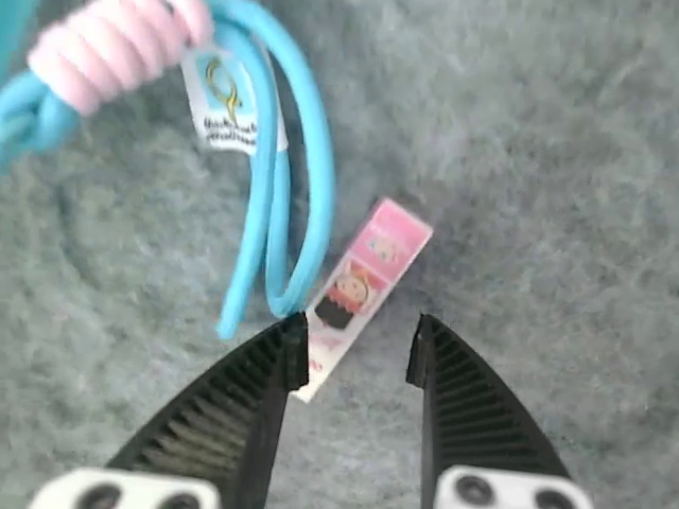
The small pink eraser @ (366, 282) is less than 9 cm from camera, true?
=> no
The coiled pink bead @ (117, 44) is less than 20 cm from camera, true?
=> yes
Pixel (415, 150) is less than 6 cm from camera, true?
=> no
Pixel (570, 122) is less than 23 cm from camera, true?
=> yes
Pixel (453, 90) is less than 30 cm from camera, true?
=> yes
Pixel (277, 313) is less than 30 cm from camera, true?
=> yes
